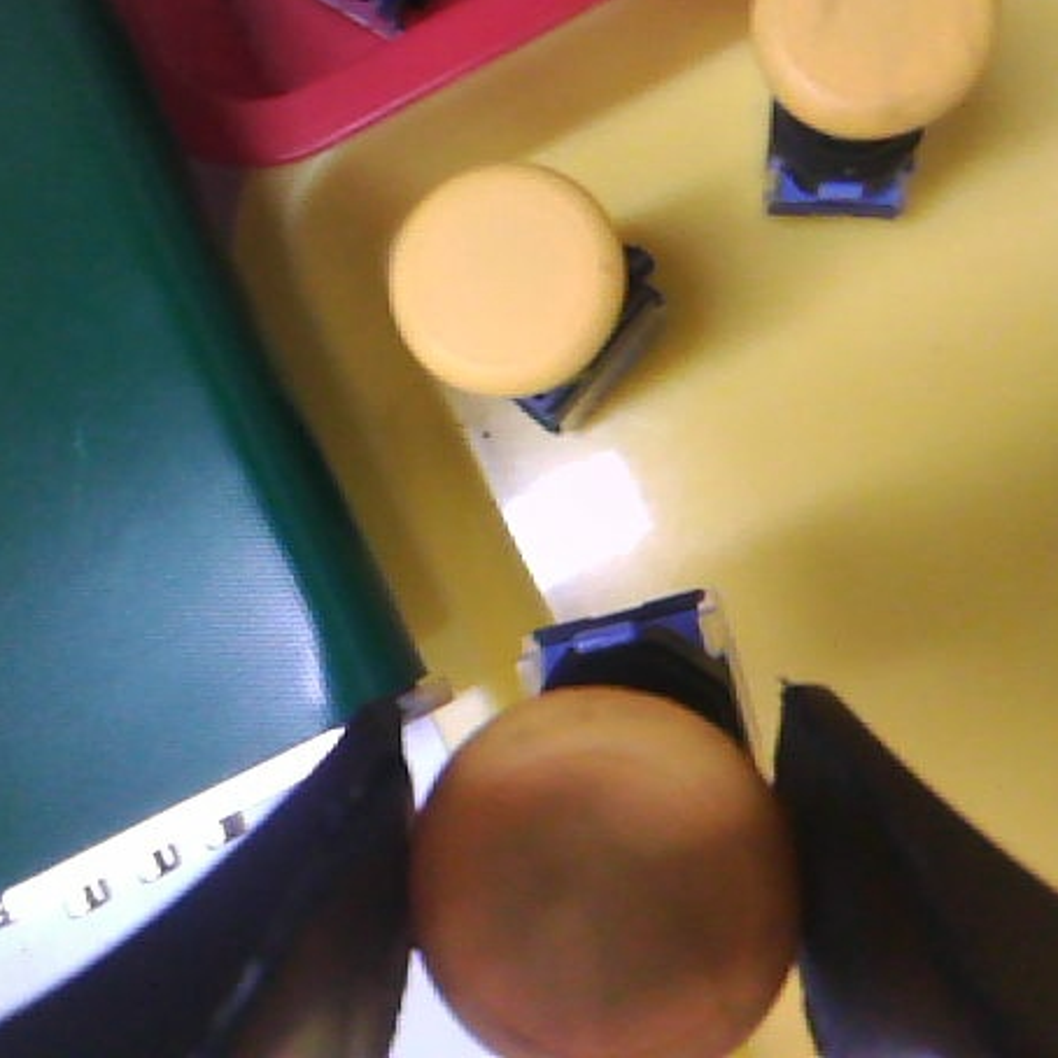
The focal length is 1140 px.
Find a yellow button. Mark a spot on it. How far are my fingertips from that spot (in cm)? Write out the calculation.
Where the fingertips would meet: at (606, 783), depth ≈ 11.7 cm
Yellow button: at (875, 31), depth ≈ 18.1 cm
Ahead = object depth − fingertip depth = 18.1 − 11.7 = 6.4 cm
Right of the fingertips ≈ 4.3 cm
Down from the fingertips ≈ -10.2 cm
Distance = √(ahead² + right² + down²) = √(6.4² + 4.3² + (-10.2)²) = 12.8 cm
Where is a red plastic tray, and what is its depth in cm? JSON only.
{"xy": [262, 73], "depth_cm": 26.4}
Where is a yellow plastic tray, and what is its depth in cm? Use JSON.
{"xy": [989, 453], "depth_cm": 24.6}
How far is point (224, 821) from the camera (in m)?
0.199
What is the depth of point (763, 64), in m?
0.188
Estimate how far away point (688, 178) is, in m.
0.255
